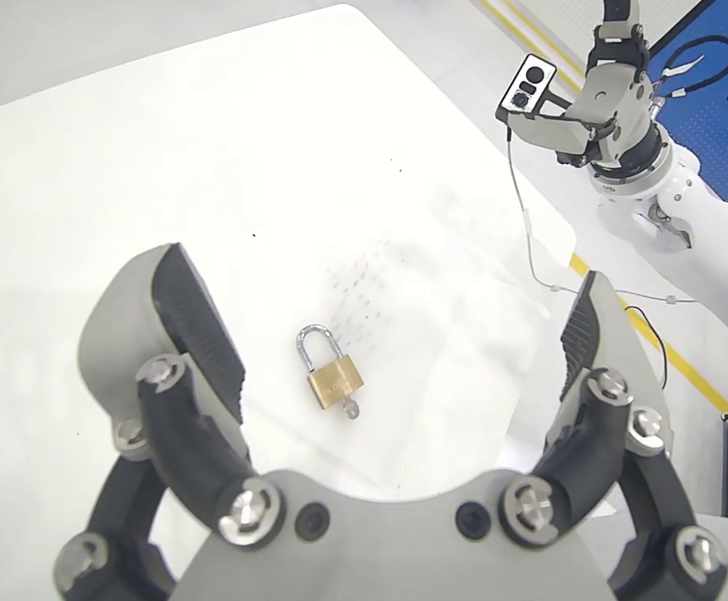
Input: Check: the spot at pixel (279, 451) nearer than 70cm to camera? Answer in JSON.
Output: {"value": true}
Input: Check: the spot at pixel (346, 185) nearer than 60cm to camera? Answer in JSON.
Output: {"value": true}
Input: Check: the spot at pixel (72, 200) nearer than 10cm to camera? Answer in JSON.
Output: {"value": false}
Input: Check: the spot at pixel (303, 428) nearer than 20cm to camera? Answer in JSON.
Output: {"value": false}
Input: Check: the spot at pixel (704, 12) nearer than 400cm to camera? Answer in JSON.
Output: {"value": true}
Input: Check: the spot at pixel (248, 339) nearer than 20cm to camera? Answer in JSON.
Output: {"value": false}
